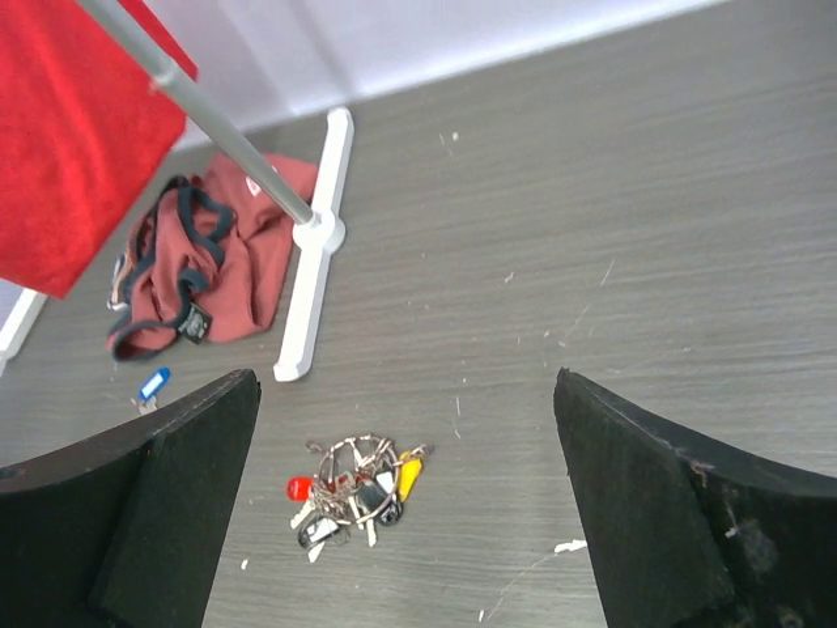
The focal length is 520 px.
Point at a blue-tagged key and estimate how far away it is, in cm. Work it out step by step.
Pixel: (152, 386)
Edges: (140, 400), (168, 369)
Size in the image = √((168 - 140)² + (400 - 369)²) = 42 px
Physical size ≈ 5.1 cm
Depth = focal length · physical size / size in the image = 520 · 5.1 / 42 = 63.1 cm
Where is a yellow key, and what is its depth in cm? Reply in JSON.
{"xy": [411, 470], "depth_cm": 46.4}
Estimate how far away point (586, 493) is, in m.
0.123
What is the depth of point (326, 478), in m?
0.497
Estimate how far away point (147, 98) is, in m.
0.530
